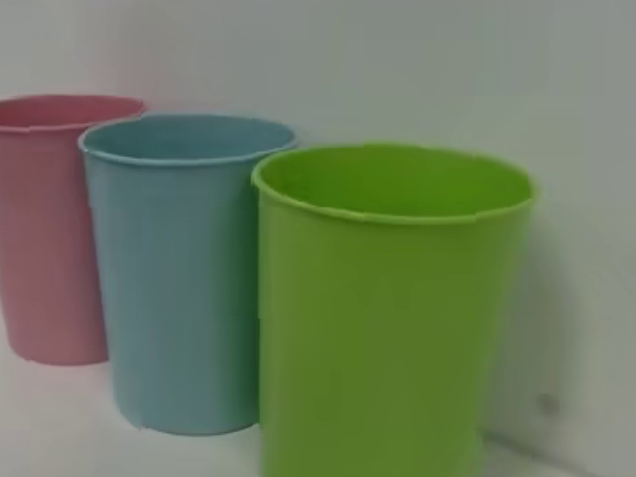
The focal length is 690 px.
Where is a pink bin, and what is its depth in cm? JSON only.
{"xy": [28, 169], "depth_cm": 55.3}
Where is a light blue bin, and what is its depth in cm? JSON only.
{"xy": [173, 220], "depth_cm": 45.7}
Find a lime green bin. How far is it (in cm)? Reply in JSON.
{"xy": [380, 305], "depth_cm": 36.0}
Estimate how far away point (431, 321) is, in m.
0.362
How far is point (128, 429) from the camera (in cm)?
55.8
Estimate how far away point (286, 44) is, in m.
0.529
